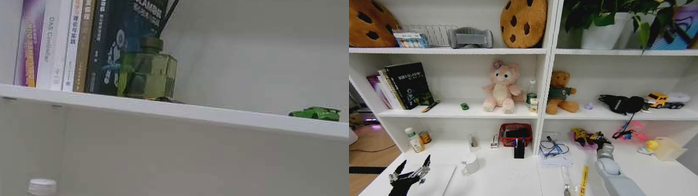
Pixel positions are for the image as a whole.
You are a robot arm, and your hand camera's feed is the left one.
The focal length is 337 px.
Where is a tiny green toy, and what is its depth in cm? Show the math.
Pixel: (313, 111)
Edge pixels: (296, 111), (340, 115)
Apparent span = √((340 - 296)² + (115 - 111)²) = 44 px
Real span ≈ 6.4 cm
Depth = focal length × real span / apparent span = 337 × 6.4 / 44 = 49.0 cm
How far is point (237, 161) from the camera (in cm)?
67.1
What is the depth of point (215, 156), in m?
0.679
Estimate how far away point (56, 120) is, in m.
0.710
